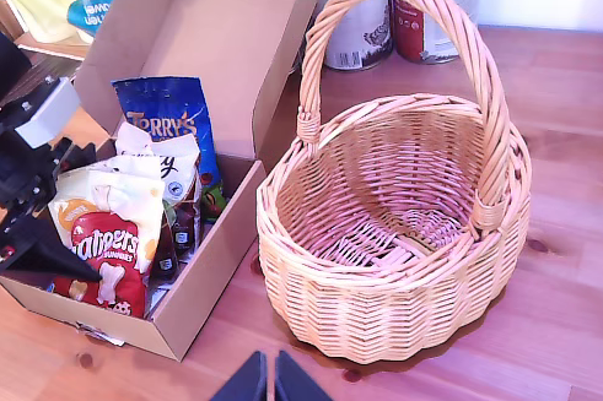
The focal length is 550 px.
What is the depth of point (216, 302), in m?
0.533
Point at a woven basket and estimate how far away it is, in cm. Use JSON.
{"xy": [393, 205], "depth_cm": 53.2}
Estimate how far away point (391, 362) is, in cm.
45.4
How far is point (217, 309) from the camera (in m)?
0.528
